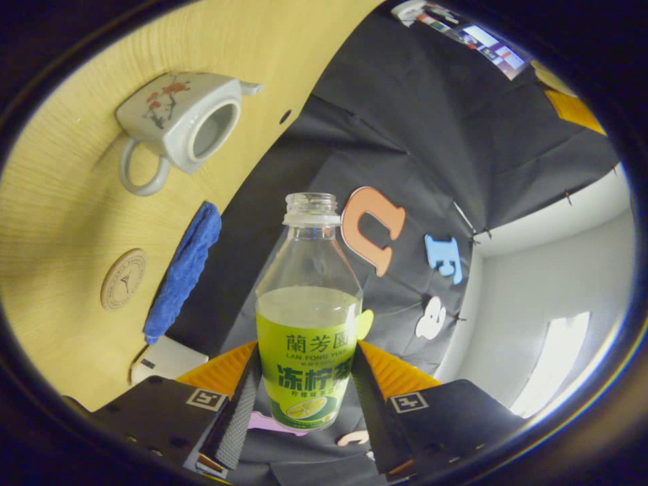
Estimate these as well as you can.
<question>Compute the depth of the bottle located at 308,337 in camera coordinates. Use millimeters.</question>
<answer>97 millimeters</answer>
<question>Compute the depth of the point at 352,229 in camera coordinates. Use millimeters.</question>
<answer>813 millimeters</answer>
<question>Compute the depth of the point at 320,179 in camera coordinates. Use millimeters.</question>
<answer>769 millimeters</answer>
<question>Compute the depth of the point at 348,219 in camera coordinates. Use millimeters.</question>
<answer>808 millimeters</answer>
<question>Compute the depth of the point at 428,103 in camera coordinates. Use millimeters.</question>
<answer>666 millimeters</answer>
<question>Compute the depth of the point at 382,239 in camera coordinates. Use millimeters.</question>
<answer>887 millimeters</answer>
